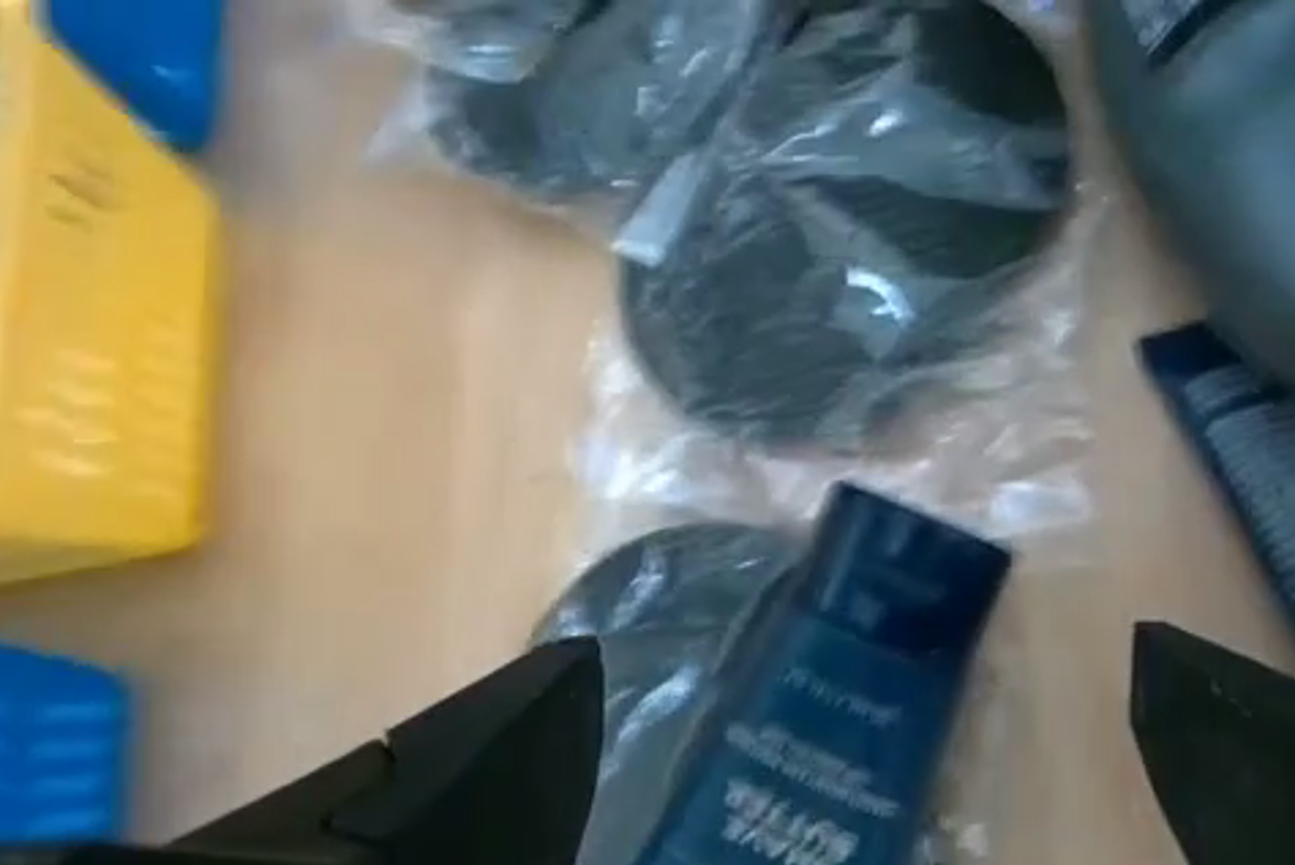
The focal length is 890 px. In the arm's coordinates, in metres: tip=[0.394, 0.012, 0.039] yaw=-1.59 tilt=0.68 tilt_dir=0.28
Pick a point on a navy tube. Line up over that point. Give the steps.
Navy tube: pixel (813, 738)
Where the gripper would land: (887, 678)
Gap right in the picture ≈ -0.012 m
Gap up in the picture ≈ -0.008 m
Picture right, in the arm's axes = (cos(yaw), sin(yaw)) = (cos(-1.59), sin(-1.59)) = (-0.019, -1.000)
Picture up, in the arm's axes = (-sin(yaw), cos(yaw)) = (1.000, -0.019)
Move = gap right * picture right + gap up * picture up = -0.012 * (-0.019, -1.000) + (-0.008) * (1.000, -0.019) = (-0.008, 0.012) m
New position = tip + move = (0.394, 0.012) + (-0.008, 0.012) = (0.386, 0.024) m
Distance to move = sqrt((-0.008)^2 + 0.012^2) = 0.014 m
Lined up before moving (within 0.02 m)? 0.014 < 0.02, so yes
